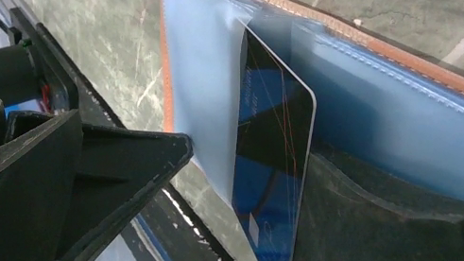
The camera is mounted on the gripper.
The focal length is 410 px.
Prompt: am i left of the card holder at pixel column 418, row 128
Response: Yes.

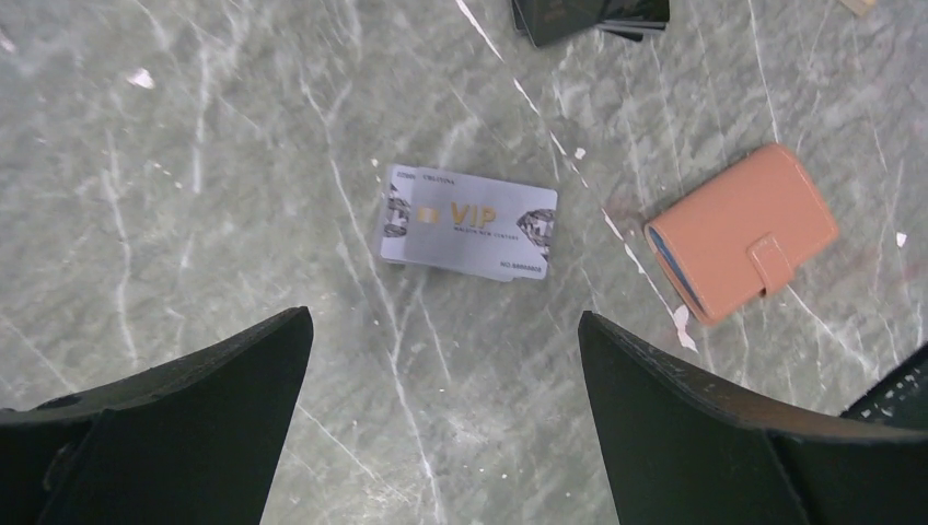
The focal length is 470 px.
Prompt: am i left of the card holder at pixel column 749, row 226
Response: Yes.

